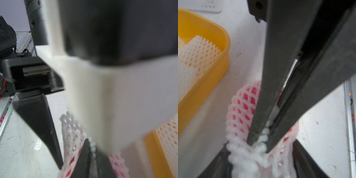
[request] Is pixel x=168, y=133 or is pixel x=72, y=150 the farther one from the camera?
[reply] pixel x=168, y=133
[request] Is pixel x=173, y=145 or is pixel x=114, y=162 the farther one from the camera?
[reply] pixel x=173, y=145
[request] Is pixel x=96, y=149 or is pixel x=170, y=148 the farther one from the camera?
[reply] pixel x=170, y=148
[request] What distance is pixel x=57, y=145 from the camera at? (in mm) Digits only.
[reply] 98
